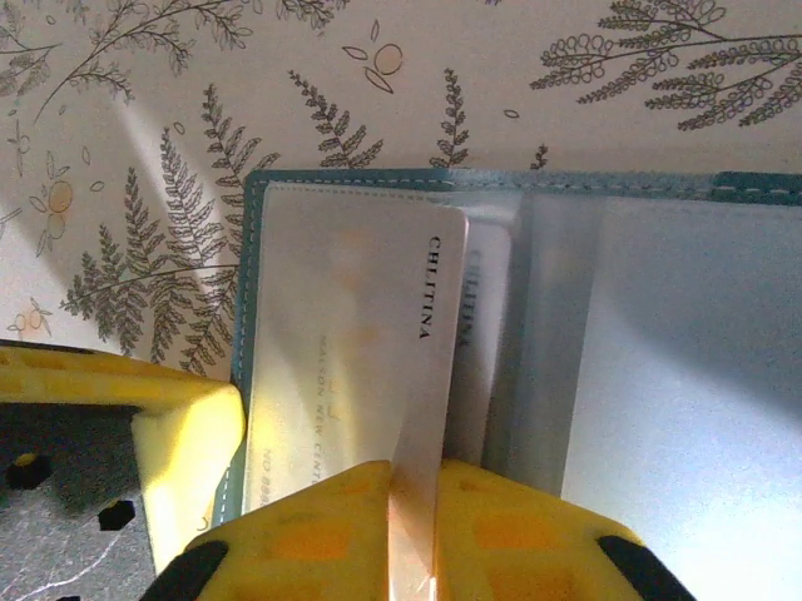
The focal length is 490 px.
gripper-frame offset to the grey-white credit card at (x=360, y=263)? Left by 1.0 centimeters / up by 3.6 centimeters / forward by 2.5 centimeters.
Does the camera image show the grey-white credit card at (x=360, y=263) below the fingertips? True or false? False.
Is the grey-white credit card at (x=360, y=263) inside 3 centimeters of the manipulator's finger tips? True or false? False.
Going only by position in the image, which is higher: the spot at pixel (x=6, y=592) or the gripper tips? The gripper tips.
